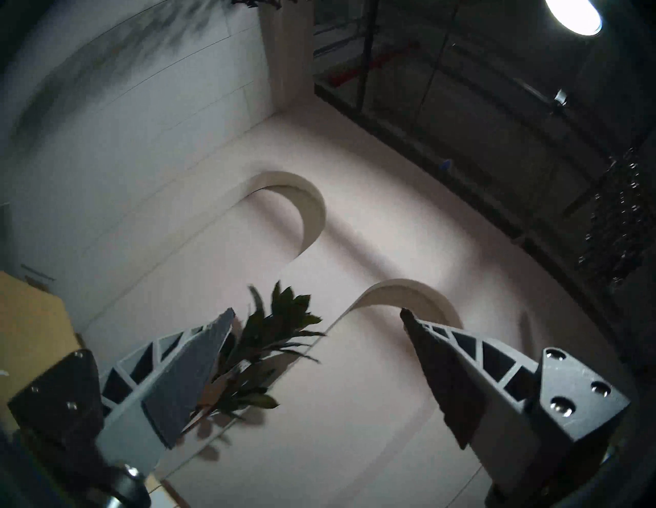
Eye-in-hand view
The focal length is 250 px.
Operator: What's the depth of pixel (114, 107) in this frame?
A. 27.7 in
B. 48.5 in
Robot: B.
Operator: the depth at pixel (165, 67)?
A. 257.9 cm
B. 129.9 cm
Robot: B.
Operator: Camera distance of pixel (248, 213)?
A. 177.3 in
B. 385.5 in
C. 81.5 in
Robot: C.
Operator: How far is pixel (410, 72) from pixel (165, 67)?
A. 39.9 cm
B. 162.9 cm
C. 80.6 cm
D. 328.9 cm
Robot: D.
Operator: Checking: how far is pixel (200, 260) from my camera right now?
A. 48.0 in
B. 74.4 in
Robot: B.
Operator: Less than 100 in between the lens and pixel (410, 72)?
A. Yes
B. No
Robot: B.
